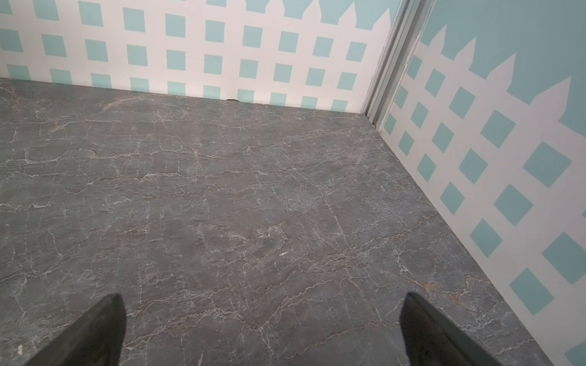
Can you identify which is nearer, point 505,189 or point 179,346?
point 179,346

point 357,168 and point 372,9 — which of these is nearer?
point 357,168

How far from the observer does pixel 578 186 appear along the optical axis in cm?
26.9

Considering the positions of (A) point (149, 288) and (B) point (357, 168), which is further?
(B) point (357, 168)

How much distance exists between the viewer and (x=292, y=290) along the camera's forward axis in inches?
9.16

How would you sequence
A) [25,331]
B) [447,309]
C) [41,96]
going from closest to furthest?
[25,331] → [447,309] → [41,96]

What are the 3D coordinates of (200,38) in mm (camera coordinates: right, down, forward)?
(-152, -221, 431)

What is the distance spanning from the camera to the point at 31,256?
196 millimetres

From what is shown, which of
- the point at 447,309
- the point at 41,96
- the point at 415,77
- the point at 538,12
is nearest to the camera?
the point at 447,309

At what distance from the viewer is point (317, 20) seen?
452 millimetres

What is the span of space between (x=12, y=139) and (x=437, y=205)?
525 millimetres

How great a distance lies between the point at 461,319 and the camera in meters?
0.253

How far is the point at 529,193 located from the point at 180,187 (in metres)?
0.348

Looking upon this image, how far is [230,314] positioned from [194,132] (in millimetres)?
229

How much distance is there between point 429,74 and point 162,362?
45.2 centimetres

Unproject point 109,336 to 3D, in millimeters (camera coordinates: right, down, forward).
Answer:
(-58, 45, 87)

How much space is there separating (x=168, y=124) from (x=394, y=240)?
0.302m

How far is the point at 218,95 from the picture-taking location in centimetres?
49.2

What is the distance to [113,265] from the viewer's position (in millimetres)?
208

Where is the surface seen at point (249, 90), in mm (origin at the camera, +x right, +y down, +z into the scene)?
(-82, -159, 499)

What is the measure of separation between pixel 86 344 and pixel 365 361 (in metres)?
0.184

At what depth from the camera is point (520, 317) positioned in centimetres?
31.4

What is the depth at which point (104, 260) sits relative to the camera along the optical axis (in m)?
0.209
